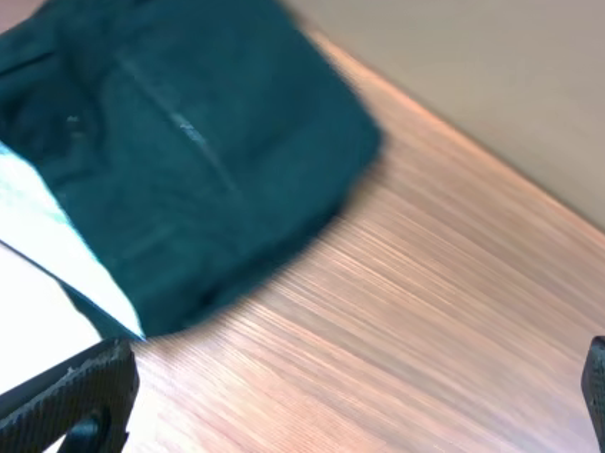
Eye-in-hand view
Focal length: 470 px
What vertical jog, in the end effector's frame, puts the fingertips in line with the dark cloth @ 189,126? Move 1.1 in down.
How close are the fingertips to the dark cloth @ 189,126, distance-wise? My estimate: 11.0 in.
